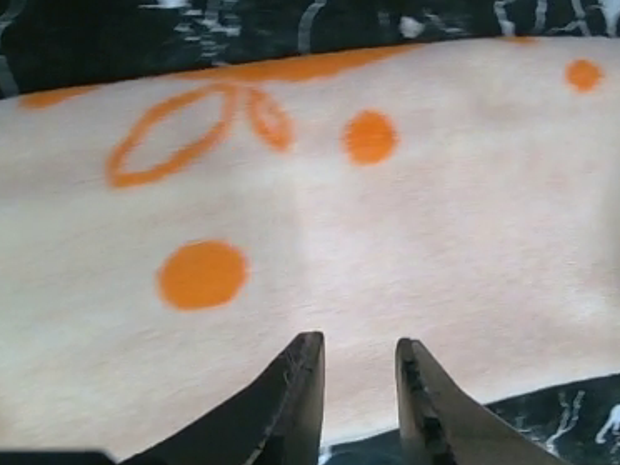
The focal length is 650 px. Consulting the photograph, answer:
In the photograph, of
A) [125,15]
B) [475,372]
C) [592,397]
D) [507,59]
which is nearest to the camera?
[125,15]

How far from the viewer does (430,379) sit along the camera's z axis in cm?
11.1

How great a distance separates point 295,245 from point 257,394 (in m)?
0.112

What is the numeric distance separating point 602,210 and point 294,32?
130 mm

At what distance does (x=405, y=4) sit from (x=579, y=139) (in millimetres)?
78

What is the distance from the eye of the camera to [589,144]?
23.0 centimetres

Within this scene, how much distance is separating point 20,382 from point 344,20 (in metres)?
0.152

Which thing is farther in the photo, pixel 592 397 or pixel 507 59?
pixel 592 397

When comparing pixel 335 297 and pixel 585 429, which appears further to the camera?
pixel 585 429

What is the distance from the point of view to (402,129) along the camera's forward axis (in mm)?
212

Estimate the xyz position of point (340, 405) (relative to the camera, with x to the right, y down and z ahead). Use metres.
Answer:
(0.011, 0.063, 0.231)

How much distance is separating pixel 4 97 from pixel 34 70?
0.011m

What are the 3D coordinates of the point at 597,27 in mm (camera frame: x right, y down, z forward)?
(106, -75, 234)

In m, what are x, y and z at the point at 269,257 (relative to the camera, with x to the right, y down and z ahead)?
(-0.013, 0.008, 0.213)

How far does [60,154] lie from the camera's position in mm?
194

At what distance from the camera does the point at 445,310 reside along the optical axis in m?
0.232

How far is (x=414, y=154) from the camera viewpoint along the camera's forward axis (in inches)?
8.46

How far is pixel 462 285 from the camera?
0.231m

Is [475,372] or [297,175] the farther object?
[475,372]

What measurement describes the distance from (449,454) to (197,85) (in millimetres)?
151

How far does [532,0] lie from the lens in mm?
226

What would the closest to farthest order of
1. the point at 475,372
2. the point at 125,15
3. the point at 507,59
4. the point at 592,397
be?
1. the point at 125,15
2. the point at 507,59
3. the point at 475,372
4. the point at 592,397

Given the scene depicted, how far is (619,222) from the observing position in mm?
241
